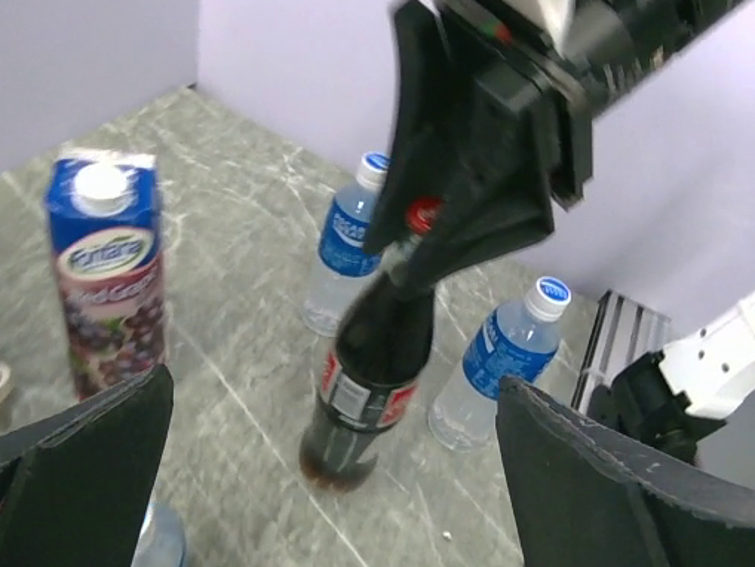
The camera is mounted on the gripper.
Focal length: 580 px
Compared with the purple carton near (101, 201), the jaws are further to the right in the image.
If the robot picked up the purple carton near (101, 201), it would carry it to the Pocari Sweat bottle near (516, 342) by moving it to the right in the frame.
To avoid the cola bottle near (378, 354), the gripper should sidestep left.
